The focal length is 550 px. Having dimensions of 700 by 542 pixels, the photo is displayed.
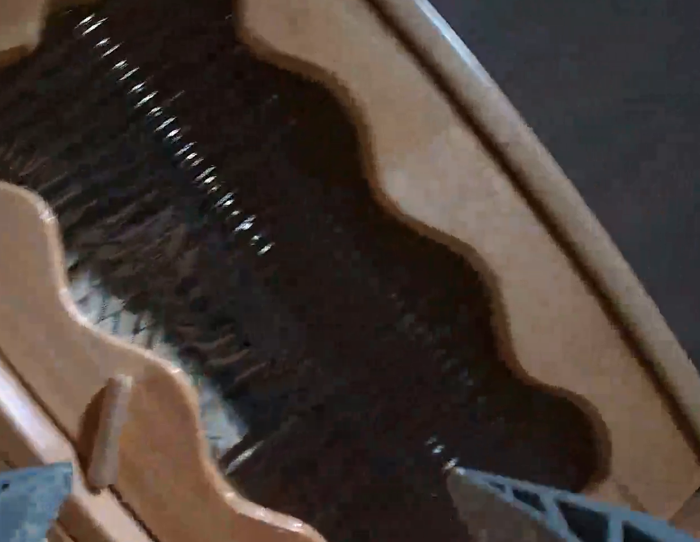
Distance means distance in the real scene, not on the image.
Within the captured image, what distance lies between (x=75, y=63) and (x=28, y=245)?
86 millimetres

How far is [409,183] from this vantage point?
0.220 metres

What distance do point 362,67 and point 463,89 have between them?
40mm

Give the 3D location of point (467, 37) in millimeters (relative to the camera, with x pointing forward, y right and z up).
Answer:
(1020, 218, 423)

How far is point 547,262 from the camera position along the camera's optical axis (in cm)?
22.8

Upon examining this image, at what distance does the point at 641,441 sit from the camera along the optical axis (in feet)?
0.760

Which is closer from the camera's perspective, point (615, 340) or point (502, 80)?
point (615, 340)

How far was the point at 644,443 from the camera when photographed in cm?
23.2

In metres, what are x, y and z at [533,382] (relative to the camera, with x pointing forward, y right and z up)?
(0.227, 0.076, -0.045)

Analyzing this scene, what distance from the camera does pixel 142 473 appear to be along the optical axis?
0.192 m

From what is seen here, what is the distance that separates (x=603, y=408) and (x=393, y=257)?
10.7 cm

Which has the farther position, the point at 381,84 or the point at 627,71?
the point at 627,71

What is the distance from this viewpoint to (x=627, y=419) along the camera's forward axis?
23.1 centimetres

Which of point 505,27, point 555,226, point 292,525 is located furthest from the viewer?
point 505,27

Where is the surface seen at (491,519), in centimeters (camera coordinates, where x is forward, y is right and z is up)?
(9.5, 2.6, -4.3)

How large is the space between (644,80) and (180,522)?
1116 millimetres

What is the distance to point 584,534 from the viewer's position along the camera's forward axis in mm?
81

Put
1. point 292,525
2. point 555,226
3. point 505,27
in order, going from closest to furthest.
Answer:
point 292,525 → point 555,226 → point 505,27

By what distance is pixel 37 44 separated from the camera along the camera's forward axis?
21.3 cm

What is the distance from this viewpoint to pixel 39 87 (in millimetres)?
218

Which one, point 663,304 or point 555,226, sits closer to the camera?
point 555,226

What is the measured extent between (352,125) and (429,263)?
67 millimetres

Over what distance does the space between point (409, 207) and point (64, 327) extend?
5.53 inches
